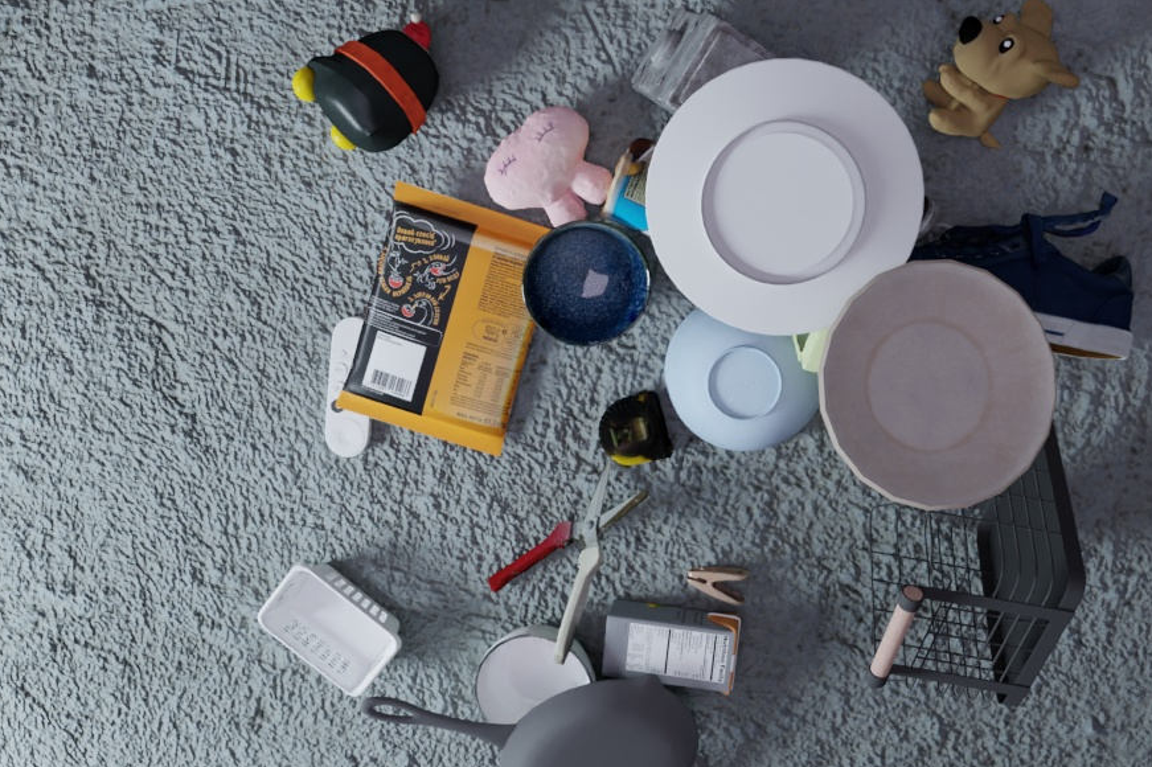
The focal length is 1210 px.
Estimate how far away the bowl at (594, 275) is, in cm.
108.8
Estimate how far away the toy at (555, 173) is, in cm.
108.4
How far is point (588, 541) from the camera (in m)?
1.119
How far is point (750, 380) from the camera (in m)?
1.050
